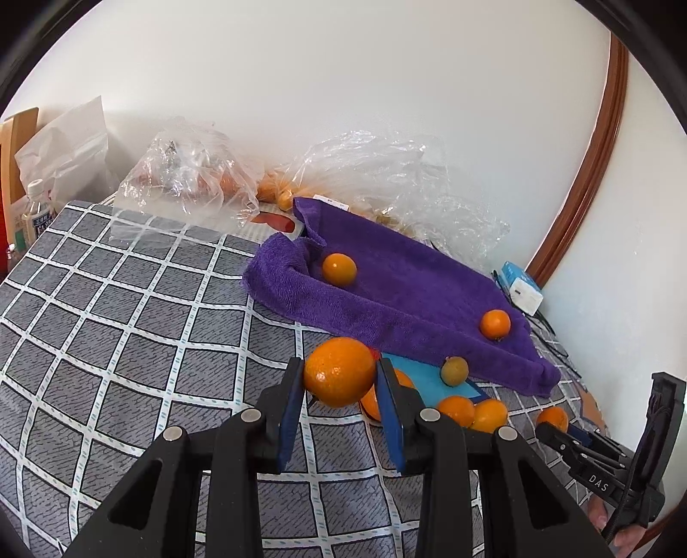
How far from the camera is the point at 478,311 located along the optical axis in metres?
0.360

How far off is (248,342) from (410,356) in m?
0.138

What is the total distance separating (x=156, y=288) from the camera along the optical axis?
0.173 m

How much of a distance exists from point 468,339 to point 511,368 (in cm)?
8.1

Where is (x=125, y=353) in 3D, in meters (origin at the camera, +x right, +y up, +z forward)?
(-0.135, -0.035, 0.123)

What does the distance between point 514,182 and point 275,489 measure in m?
0.700

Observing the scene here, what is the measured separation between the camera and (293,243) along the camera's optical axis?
233 mm

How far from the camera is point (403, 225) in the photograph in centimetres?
41.8

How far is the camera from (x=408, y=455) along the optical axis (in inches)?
2.55

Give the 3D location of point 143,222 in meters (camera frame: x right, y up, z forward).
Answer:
(-0.200, 0.077, 0.208)

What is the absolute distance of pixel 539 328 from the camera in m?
0.459

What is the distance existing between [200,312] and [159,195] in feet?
0.556

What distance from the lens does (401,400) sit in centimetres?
8.5

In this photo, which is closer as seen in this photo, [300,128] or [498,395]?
[498,395]

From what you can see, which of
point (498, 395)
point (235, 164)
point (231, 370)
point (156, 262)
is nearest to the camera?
point (231, 370)

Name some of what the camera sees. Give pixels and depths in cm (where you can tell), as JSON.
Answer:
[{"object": "bottle", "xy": [36, 219]}, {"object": "purple towel", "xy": [408, 292], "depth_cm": 31.8}]

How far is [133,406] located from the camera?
10.4 cm

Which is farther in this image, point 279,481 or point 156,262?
point 156,262
